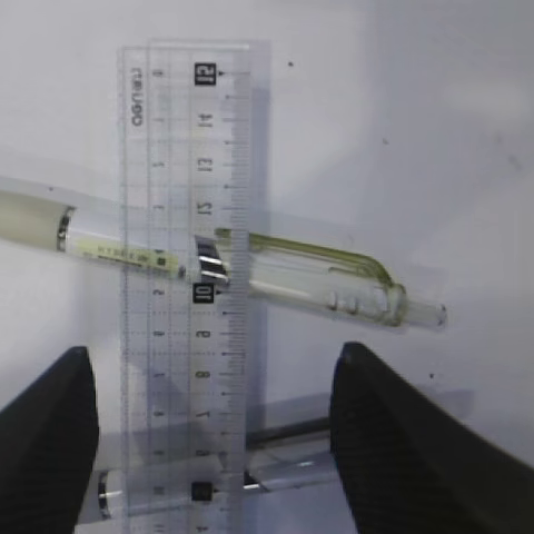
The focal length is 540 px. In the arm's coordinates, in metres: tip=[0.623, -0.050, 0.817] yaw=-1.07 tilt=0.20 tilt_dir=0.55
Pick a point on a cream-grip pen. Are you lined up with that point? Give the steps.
Cream-grip pen: pixel (81, 238)
Going straight down, the gripper lands at: (210, 340)
Gap right in the image ≈ -0.031 m
Gap up in the image ≈ 0.025 m
Image right, in the arm's axes = (cos(yaw), sin(yaw)) = (cos(-1.07), sin(-1.07)) = (0.480, -0.877)
Image up, in the arm's axes = (-sin(yaw), cos(yaw)) = (0.877, 0.480)
Move = gap right × image right + gap up × image up = -0.031 × (0.480, -0.877) + 0.025 × (0.877, 0.480) = (0.007, 0.039) m
Goal = tip + move = (0.623, -0.050) + (0.007, 0.039) = (0.630, -0.011) m
Length of the move = √(0.007² + 0.039²) = 0.040 m
Lined up (within 0.02 m)? 0.040 ≥ 0.02, so no
